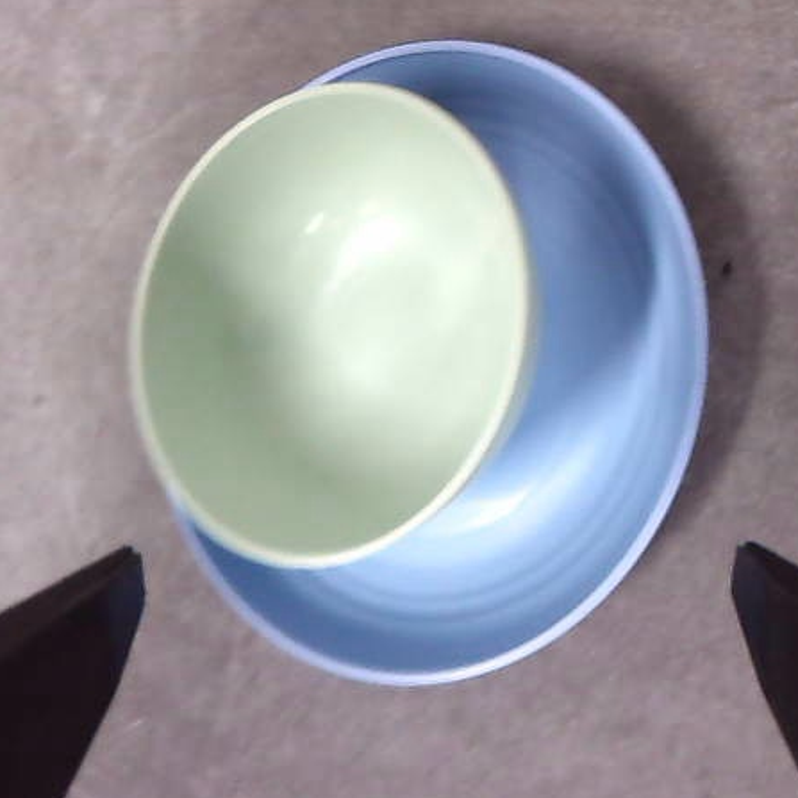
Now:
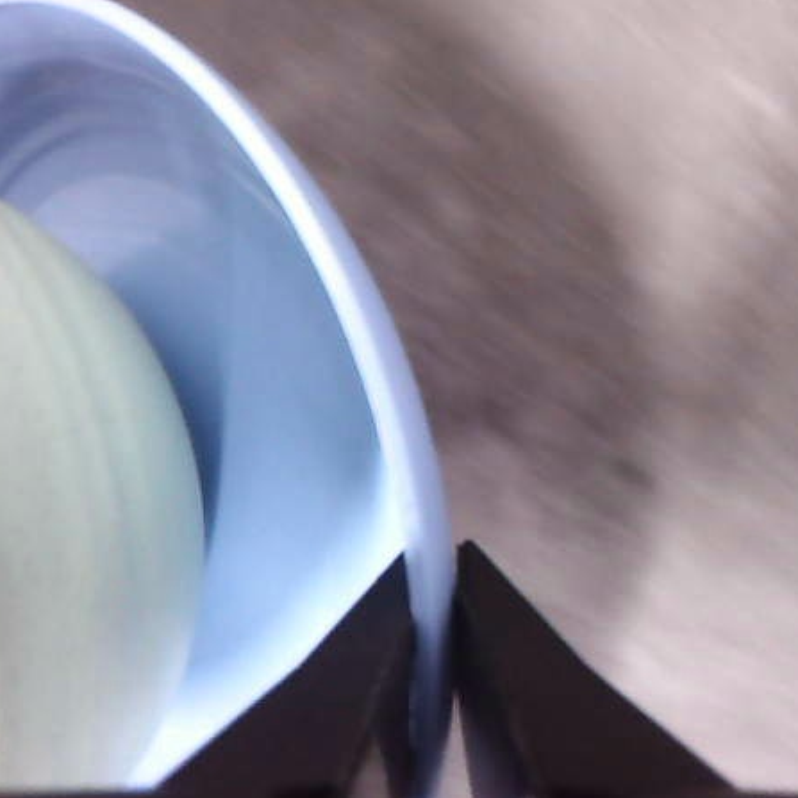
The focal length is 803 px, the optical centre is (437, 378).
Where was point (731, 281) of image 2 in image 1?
[773, 153]
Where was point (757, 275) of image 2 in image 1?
[787, 149]
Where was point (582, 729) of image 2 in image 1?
on the gripper
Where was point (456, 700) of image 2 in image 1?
on the gripper
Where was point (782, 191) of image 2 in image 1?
out of view
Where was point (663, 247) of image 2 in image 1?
[737, 139]
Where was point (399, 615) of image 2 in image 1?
on the gripper
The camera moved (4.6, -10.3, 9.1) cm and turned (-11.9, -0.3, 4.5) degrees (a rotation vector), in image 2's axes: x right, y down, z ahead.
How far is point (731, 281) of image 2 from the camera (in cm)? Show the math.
Match in image 1: (773, 153)
Lens distortion: small
With the camera's turn undone = (773, 153) rotated by (11.9, 0.3, -4.5) degrees = (781, -71)
Shift in y = -71 − 281 = -352 px
Pixels from centre = -71 − 378 = -449 px
Depth = (focal length × move down − pixels from centre × move ahead) / shift = (803 × (-10.3) − (-449) × 9.1) / (-352) = (-8270.9 − (-4085.9)) / (-352) = -4185 / (-352) = 11.9 cm
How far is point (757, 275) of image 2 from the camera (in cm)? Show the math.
Match in image 1: (787, 149)
Lens distortion: small
With the camera's turn undone = (787, 149) rotated by (11.9, 0.3, -4.5) degrees = (797, -77)
Shift in y = -77 − 275 = -352 px
Pixels from centre = -77 − 378 = -455 px
Depth = (focal length × move down − pixels from centre × move ahead) / shift = (803 × (-10.3) − (-455) × 9.1) / (-352) = (-8270.9 − (-4140.5)) / (-352) = -4130.4 / (-352) = 11.7 cm
